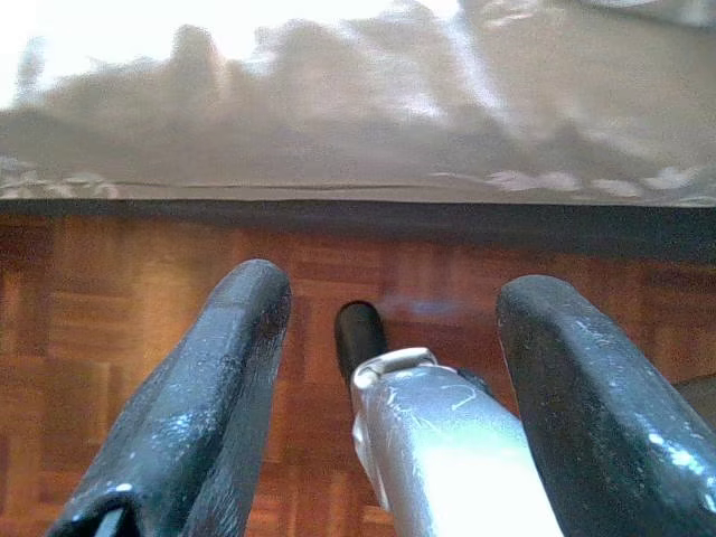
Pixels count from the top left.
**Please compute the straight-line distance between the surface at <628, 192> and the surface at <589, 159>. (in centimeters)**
They're about 5.8 cm apart.

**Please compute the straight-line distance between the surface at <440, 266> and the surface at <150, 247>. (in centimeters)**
They're about 44.3 cm apart.

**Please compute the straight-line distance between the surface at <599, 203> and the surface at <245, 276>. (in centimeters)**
They're about 32.5 cm apart.

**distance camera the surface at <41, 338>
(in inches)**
Maybe 27.3 in.

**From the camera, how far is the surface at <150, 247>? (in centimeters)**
I'd say 68.5 cm.

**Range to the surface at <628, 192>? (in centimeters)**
Depth: 31.9 cm.

